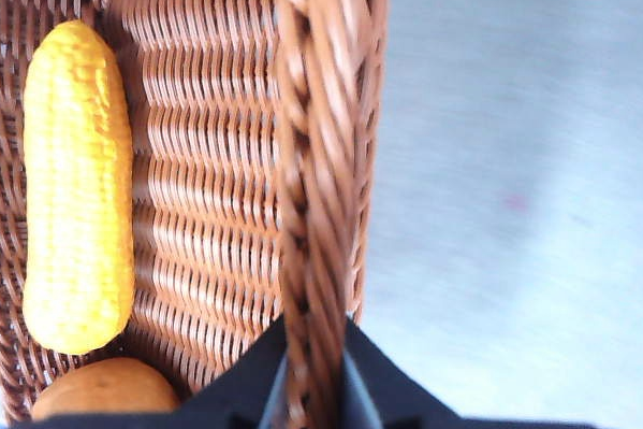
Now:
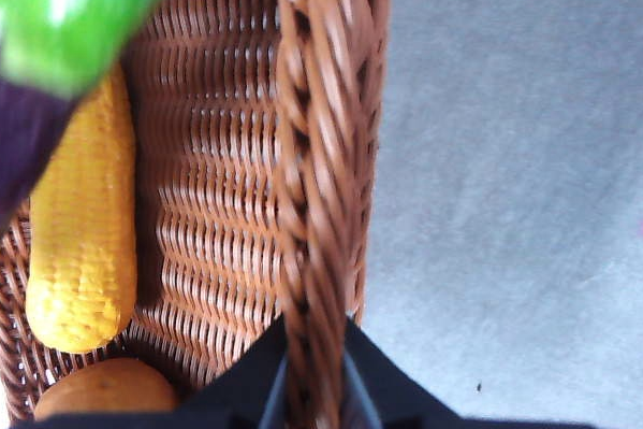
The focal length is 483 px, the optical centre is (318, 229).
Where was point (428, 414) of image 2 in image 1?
on the gripper
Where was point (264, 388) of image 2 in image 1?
on the gripper
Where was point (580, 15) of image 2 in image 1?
[428, 12]
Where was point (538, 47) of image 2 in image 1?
[396, 46]
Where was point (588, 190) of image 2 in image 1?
[459, 174]
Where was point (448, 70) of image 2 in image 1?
hidden
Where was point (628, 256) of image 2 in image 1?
[502, 229]
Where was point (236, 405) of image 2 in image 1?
on the gripper
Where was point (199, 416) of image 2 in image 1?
on the gripper
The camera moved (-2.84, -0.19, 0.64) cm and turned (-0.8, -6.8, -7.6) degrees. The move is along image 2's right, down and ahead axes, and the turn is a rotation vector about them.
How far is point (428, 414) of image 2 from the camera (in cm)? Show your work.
In image 1: it moves with the camera, so can't triangulate
Depth by eye ≈ 8.1 cm
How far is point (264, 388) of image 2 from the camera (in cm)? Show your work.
In image 1: it moves with the camera, so can't triangulate
Depth by eye ≈ 8.8 cm
